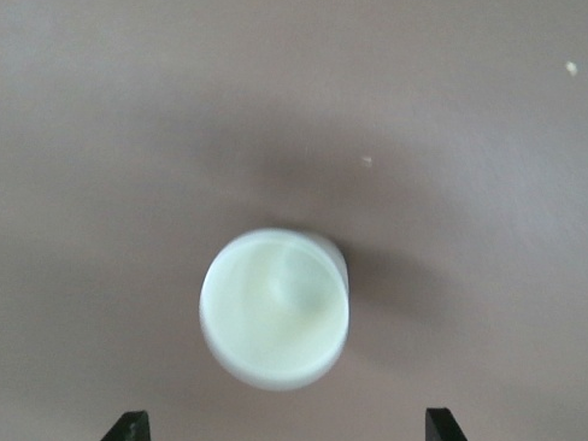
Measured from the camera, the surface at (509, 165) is 27.5 centimetres away.
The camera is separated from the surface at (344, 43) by 29.1 centimetres.
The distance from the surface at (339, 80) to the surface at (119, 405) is 28.5 centimetres.
